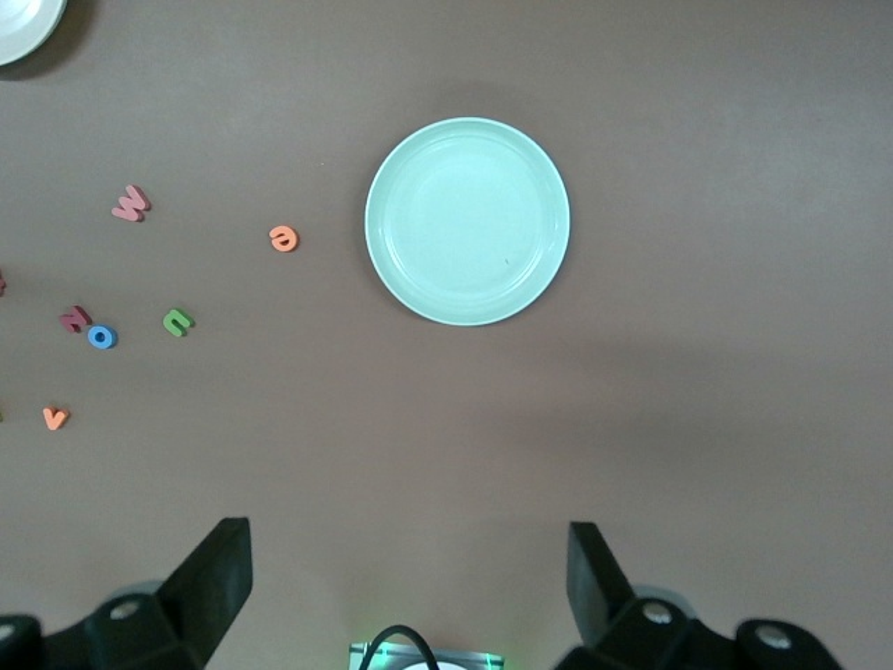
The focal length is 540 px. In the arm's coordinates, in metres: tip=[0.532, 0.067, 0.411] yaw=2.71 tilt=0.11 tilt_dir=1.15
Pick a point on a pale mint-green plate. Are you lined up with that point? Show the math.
Pale mint-green plate: at (466, 205)
Where the gripper would land: (434, 307)
Gap right in the picture ≈ 0.035 m
Gap up in the picture ≈ 0.100 m
Picture right, in the arm's axes = (cos(yaw), sin(yaw)) = (cos(2.71), sin(2.71)) = (-0.908, 0.418)
Picture up, in the arm's axes = (-sin(yaw), cos(yaw)) = (-0.418, -0.908)
Move = gap right × picture right + gap up × picture up = 0.035 × (-0.908, 0.418) + 0.100 × (-0.418, -0.908) = (-0.074, -0.076) m
Target = tip + move = (0.532, 0.067) + (-0.074, -0.076) = (0.458, -0.009) m
Length of the move = √((-0.074)² + (-0.076)²) = 0.106 m
Lined up (within 0.02 m)? 0.106 ≥ 0.02, so no
